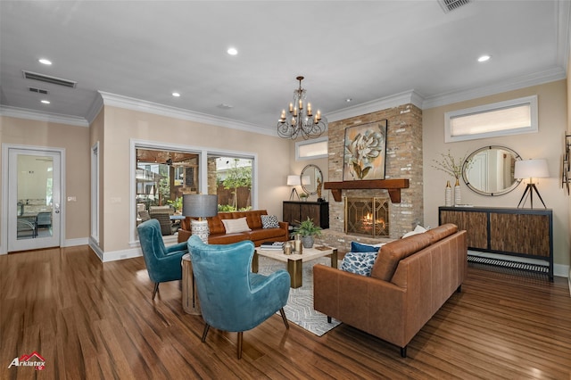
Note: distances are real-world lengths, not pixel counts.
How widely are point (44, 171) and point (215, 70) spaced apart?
16.9 ft

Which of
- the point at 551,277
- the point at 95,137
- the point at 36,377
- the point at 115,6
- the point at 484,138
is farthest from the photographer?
the point at 95,137

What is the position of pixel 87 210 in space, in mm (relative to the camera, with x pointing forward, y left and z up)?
(6582, 4943, -524)

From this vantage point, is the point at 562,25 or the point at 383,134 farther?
the point at 383,134

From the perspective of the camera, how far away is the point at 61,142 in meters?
6.24

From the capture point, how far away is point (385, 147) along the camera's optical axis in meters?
5.47

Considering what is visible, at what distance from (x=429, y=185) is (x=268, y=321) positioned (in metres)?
4.39

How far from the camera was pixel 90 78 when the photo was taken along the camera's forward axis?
4.27 m

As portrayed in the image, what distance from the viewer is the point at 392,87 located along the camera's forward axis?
15.8 ft

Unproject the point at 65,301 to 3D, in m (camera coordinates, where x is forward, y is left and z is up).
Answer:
(3.25, 2.71, -1.37)

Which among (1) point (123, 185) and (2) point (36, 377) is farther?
(1) point (123, 185)

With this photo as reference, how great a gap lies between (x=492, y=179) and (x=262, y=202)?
5.23 meters

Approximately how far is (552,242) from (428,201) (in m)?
1.91

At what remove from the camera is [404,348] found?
2125mm

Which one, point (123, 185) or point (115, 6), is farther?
point (123, 185)

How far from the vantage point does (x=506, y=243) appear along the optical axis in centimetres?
416

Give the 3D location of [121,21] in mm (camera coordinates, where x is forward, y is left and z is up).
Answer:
(2885, 1795, 1844)

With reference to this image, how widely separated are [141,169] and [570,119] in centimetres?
732

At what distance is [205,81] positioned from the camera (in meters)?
4.47

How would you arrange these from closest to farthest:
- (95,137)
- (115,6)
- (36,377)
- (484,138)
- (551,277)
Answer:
(36,377) → (115,6) → (551,277) → (484,138) → (95,137)

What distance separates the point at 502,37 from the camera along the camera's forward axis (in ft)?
10.8

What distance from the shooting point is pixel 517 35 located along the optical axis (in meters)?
3.23

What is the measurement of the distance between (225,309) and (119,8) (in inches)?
122
